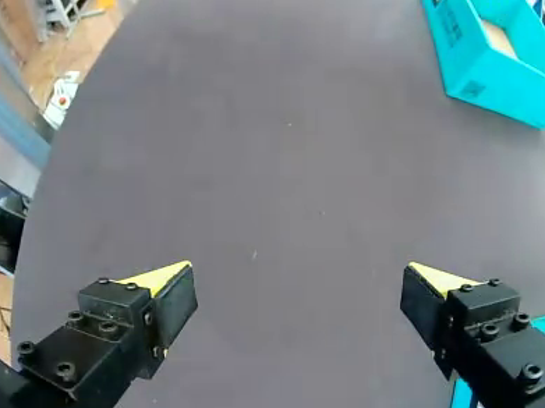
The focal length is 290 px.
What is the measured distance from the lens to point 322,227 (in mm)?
360

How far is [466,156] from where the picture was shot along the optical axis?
0.40m

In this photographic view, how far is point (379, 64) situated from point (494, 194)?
0.994 feet

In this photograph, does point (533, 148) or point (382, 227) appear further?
point (533, 148)

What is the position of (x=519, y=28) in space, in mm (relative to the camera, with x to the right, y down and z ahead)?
(656, -445, 465)

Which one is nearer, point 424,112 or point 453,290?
point 453,290

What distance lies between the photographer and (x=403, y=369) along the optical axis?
310 mm

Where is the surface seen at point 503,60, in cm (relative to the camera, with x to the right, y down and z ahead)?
(36.7, -21.6, 31.6)

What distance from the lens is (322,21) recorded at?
18.50 inches

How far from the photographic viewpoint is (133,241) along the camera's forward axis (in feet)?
1.11

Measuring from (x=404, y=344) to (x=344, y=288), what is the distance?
0.12 metres

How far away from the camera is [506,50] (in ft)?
1.65

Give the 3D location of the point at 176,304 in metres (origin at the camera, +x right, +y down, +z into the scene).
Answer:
(-0.036, 0.038, 0.102)

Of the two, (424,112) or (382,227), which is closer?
(382,227)

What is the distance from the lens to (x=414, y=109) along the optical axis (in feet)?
1.39

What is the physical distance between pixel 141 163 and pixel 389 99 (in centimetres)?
38.9

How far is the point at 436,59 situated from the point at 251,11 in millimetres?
382

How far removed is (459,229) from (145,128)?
1.567 ft

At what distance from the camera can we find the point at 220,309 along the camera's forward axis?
12.80 inches

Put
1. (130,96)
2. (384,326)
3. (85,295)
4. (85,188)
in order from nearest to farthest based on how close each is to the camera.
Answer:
(85,295) < (384,326) < (85,188) < (130,96)

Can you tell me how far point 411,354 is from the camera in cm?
31.6

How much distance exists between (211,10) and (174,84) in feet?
0.63

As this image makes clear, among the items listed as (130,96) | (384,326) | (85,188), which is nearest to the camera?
(384,326)
